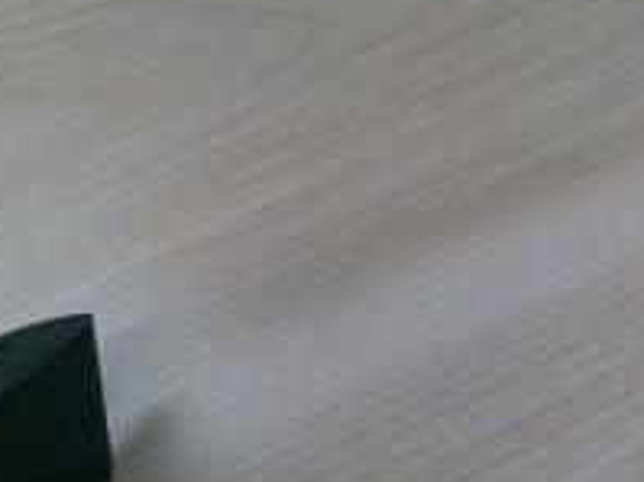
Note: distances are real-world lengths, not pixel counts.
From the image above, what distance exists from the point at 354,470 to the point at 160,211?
66mm

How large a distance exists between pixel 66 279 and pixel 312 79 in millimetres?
68

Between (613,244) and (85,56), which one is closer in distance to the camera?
(613,244)

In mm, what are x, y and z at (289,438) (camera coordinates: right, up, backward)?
(-5, -34, -120)

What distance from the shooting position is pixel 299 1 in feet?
0.57

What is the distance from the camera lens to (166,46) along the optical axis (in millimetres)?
171

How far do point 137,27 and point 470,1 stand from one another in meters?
0.08

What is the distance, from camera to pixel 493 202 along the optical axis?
0.14m

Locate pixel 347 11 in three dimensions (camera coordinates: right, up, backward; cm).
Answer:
(0.7, 5.5, -17.3)

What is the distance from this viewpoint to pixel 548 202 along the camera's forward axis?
0.14 meters

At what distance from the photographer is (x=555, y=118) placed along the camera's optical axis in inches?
5.99

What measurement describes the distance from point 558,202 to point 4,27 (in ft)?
0.45

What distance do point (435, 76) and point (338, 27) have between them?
27 millimetres

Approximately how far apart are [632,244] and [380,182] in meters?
0.05

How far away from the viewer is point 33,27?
17.7 centimetres

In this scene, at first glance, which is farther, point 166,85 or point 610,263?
point 166,85

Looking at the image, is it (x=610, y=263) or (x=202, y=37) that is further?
(x=202, y=37)

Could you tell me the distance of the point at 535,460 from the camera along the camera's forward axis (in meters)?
0.12

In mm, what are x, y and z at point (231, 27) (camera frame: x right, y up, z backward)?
(-21, 51, -172)

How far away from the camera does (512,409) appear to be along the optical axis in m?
0.12

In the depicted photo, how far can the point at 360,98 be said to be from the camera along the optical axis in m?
0.16
